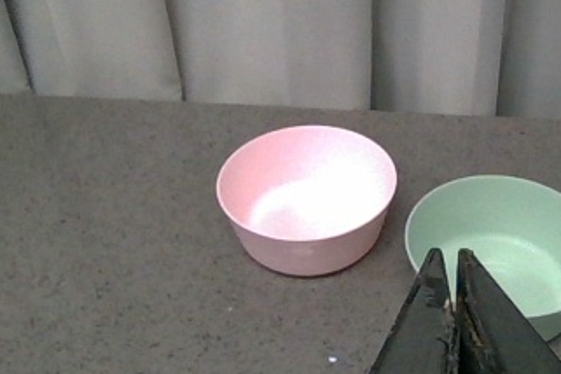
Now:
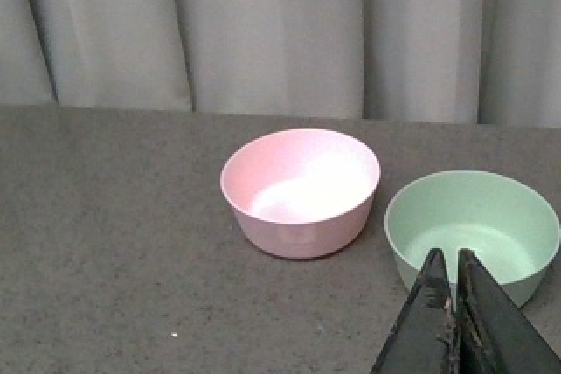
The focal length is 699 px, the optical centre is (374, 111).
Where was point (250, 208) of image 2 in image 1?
[250, 219]
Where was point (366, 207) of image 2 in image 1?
[381, 217]
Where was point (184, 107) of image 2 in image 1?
[173, 96]
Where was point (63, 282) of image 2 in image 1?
[39, 304]
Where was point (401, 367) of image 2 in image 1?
on the gripper
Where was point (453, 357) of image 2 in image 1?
on the gripper
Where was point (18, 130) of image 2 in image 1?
out of view
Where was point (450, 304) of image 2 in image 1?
on the gripper
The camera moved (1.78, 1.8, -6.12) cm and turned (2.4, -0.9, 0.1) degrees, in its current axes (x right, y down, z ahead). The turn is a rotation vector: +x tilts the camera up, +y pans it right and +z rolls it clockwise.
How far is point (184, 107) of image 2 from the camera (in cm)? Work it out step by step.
Same point in image 1: (173, 96)
Lens distortion: small
With the camera's turn undone = (173, 96) rotated by (-2.4, 0.9, -0.1) degrees = (185, 126)
Parallax in y = 126 − 107 = 19 px
Pixels from centre = 126 − 111 = 15 px
Depth = (focal length × move down − pixels from centre × move ahead) ÷ parallax = (699 × 1.8 − 15 × (-6.12)) ÷ 19 = (1258.2 − (-91.8)) ÷ 19 = 1350 ÷ 19 = 71.1 cm
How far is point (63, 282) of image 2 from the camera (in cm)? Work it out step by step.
Same point in image 1: (39, 304)
Lens distortion: small
With the camera's turn undone = (39, 304) rotated by (-2.4, 0.9, -0.1) degrees = (49, 335)
Parallax in y = 335 − 282 = 53 px
Pixels from centre = 335 − 111 = 224 px
Depth = (focal length × move down − pixels from centre × move ahead) ÷ parallax = (699 × 1.8 − 224 × (-6.12)) ÷ 53 = (1258.2 − (-1370.88)) ÷ 53 = 2629.08 ÷ 53 = 49.6 cm
